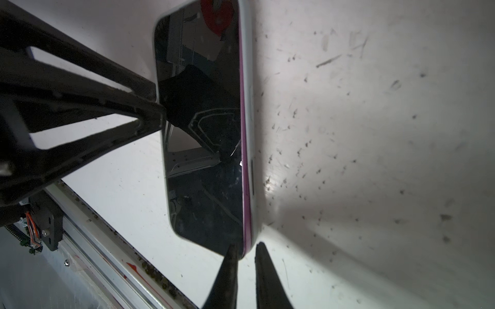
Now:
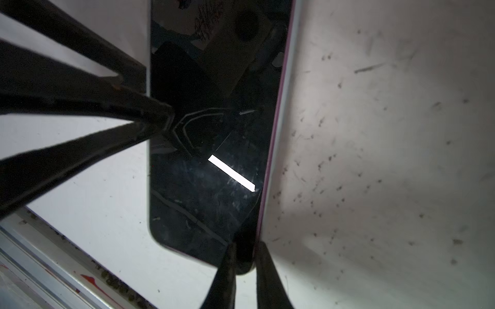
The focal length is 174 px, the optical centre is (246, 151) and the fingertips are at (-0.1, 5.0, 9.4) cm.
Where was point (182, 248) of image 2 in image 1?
[193, 238]
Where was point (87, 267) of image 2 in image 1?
[131, 257]
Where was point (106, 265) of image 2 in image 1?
[144, 255]
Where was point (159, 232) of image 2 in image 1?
[176, 225]
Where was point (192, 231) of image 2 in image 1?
[197, 221]
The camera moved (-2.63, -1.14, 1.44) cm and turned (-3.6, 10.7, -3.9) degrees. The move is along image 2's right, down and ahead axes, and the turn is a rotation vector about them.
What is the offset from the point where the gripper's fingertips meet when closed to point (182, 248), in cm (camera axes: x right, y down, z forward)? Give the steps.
Same point in image 1: (193, 238)
Lens distortion: small
Without the rotation = (193, 238) rotated by (3.6, -10.7, 3.9) degrees = (151, 226)
Disparity in x = 151 - 182 = -31 px
Pixels from centre = 151 - 246 = -95 px
Depth = (focal length * move right - pixels from centre * move ahead) / disparity = (174 * (-2.63) - (-95) * 1.44) / (-31) = (-457.62 - (-136.8)) / (-31) = -320.82 / (-31) = 10.3 cm
Right of the camera: about -3.9 cm
Down from the camera: about 5.3 cm
Offset = (right, down, depth) - fingertips = (-3.9, 5.3, 10.3) - (-0.1, 5.0, 9.4) = (-3.8, 0.3, 0.9) cm
If I closed now, would that point be between the fingertips? maybe
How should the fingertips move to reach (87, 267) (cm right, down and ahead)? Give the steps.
Same point in image 1: (131, 257)
Lens distortion: small
Without the rotation = (131, 257) rotated by (3.6, -10.7, 3.9) degrees = (75, 248)
Disparity in y = 248 - 267 = -19 px
Pixels from centre = 248 - 151 = 97 px
Depth = (focal length * move down - pixels from centre * move ahead) / disparity = (174 * (-1.14) - 97 * 1.44) / (-19) = (-198.36 - 139.68) / (-19) = -338.04 / (-19) = 17.8 cm
Right of the camera: about -16.4 cm
Down from the camera: about 11.2 cm
Offset = (right, down, depth) - fingertips = (-16.4, 11.2, 17.8) - (-0.1, 5.0, 9.4) = (-16.3, 6.2, 8.4) cm
If I closed now, would that point be between the fingertips? no
